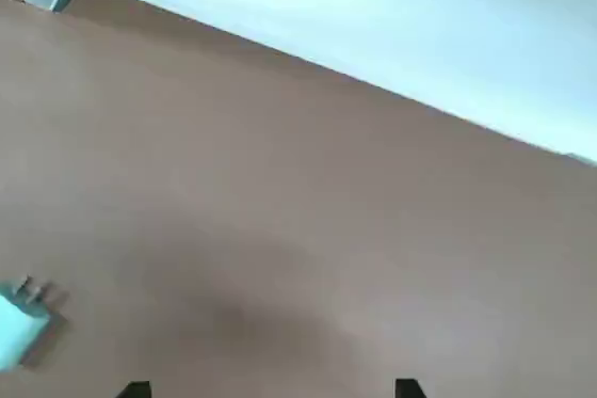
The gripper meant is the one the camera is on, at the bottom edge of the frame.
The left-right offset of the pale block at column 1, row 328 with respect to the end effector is 7.6 inches to the left.
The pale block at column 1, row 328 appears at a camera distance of 10.8 inches.
